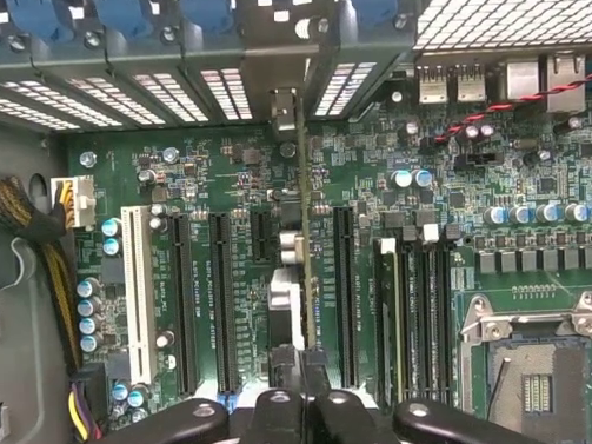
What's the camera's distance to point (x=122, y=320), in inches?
Approximately 9.1 inches
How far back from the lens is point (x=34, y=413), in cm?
Approximately 19.9 centimetres
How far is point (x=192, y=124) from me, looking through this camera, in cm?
Approximately 22.4 centimetres
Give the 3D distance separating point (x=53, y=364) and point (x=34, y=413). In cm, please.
Approximately 2.4 centimetres
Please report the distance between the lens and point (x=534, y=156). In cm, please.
Approximately 23.0 centimetres
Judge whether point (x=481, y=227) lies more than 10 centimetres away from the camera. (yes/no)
Yes
